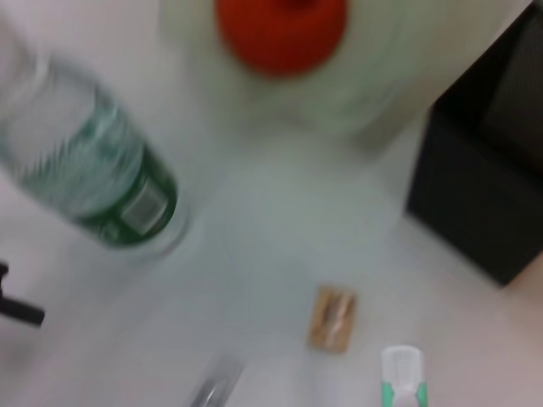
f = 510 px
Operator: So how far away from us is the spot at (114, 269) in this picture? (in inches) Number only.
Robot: 13.0
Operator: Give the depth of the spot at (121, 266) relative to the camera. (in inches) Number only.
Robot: 13.0
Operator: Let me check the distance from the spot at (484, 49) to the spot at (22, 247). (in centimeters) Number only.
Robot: 33.2
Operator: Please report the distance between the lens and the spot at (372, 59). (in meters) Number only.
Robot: 0.350
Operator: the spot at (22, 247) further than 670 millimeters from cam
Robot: no
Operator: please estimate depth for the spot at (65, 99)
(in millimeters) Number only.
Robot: 213
